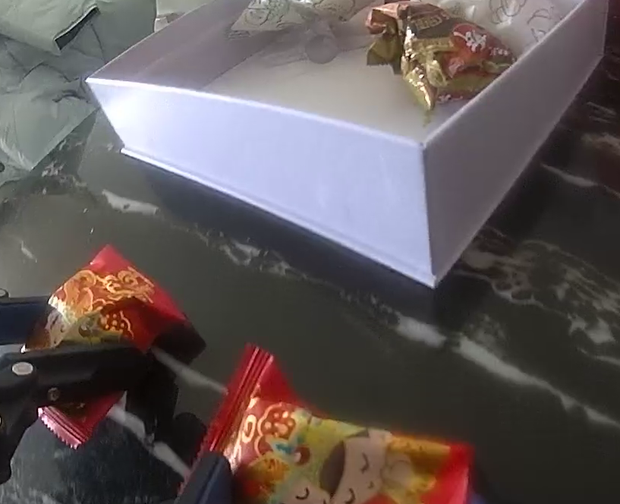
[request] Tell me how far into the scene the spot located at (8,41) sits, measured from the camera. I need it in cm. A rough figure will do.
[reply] 64 cm
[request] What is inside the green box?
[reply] The box is white; it holds wrapped items.
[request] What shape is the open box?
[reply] Rectangular, with low, straight sides.
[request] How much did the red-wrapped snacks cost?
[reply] The photo doesn't show their price, so I can't tell.
